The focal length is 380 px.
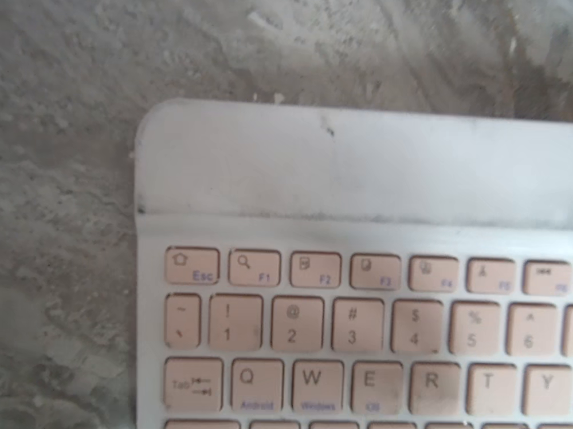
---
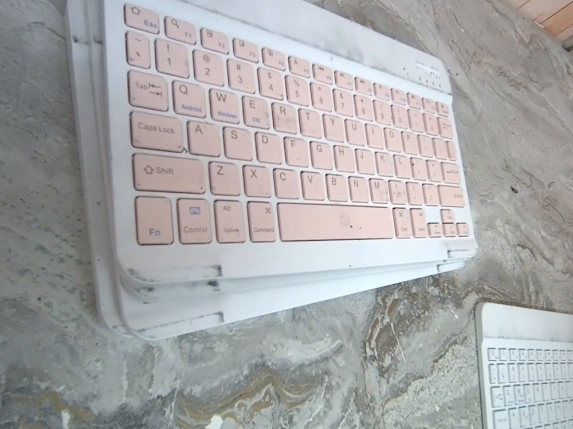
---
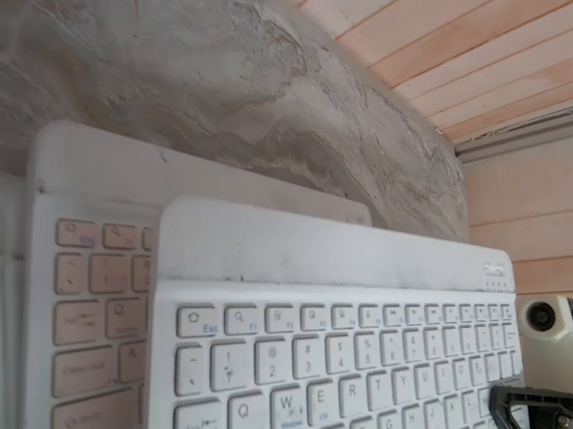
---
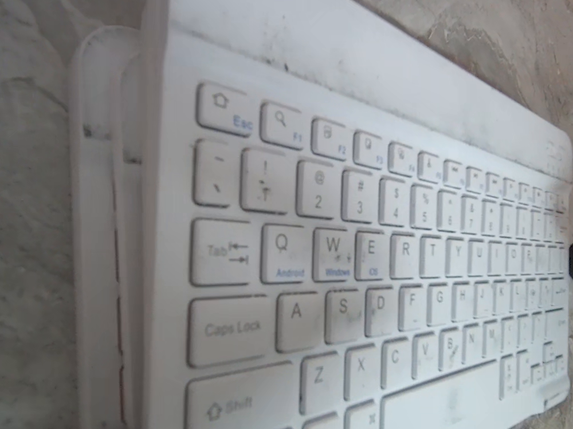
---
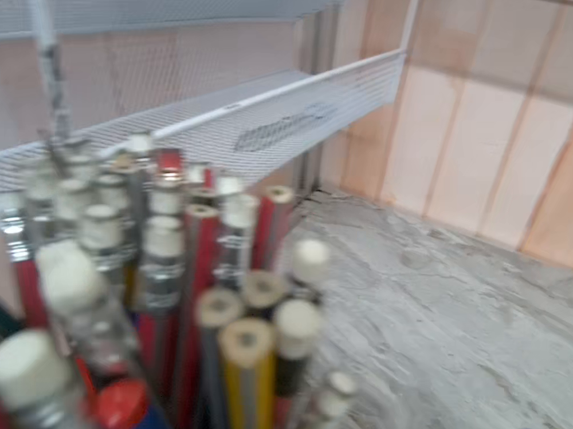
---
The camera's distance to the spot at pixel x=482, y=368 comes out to 27.6 cm.
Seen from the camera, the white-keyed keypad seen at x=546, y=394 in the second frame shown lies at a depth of 33.0 cm.
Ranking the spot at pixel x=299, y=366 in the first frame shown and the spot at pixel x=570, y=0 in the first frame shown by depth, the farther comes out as the spot at pixel x=570, y=0 in the first frame shown.
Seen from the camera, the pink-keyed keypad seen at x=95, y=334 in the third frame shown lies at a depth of 15.3 cm.
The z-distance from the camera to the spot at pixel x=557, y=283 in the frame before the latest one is 21.2 cm.
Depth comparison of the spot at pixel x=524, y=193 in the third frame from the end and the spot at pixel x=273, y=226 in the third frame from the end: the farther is the spot at pixel x=524, y=193 in the third frame from the end.
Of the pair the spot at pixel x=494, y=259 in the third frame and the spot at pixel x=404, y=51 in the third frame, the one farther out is the spot at pixel x=404, y=51 in the third frame.
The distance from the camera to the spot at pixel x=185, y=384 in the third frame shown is 12.1 cm.
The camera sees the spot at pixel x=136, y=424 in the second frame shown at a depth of 16.7 cm.
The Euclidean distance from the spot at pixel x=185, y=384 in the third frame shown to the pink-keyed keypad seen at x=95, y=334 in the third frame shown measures 5.3 cm.
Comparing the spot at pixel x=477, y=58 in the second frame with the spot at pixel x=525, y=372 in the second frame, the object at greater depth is the spot at pixel x=477, y=58 in the second frame.
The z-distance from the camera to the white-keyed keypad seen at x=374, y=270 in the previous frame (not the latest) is 12.5 cm.
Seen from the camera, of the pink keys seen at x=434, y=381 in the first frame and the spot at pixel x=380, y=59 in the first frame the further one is the spot at pixel x=380, y=59 in the first frame.
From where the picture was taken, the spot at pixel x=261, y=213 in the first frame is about 9.8 cm away.
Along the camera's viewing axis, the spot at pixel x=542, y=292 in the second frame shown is 37.1 cm out.
